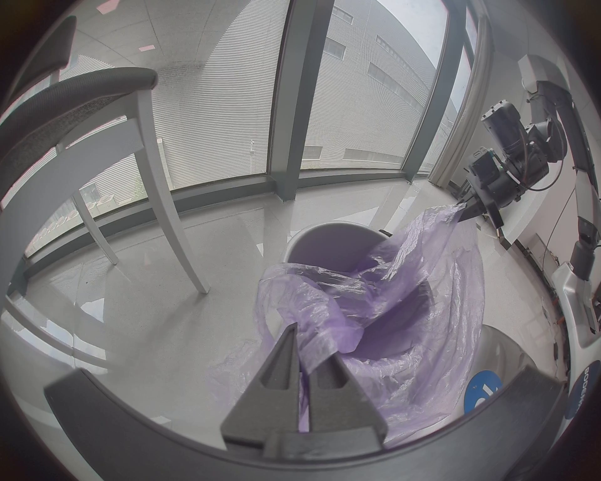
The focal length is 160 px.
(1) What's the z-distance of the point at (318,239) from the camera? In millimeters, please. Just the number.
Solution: 264
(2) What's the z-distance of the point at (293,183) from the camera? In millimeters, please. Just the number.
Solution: 655
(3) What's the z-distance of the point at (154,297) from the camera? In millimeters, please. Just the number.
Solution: 317
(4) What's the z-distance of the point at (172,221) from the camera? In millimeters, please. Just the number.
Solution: 213
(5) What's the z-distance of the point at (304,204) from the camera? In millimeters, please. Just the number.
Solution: 712
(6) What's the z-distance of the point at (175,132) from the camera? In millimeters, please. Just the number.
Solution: 408
